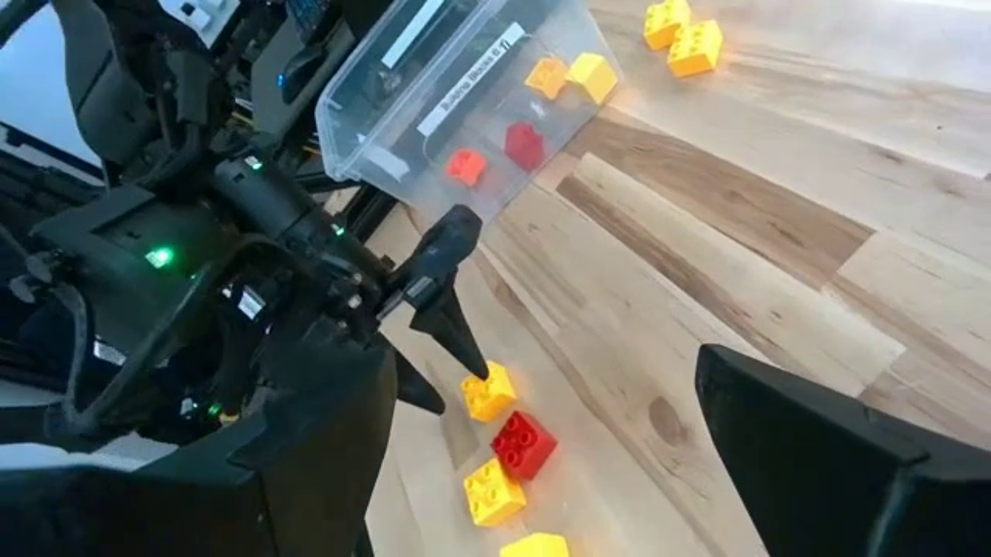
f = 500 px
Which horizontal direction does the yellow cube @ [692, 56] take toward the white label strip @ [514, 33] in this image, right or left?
left
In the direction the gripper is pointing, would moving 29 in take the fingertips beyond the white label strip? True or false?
True
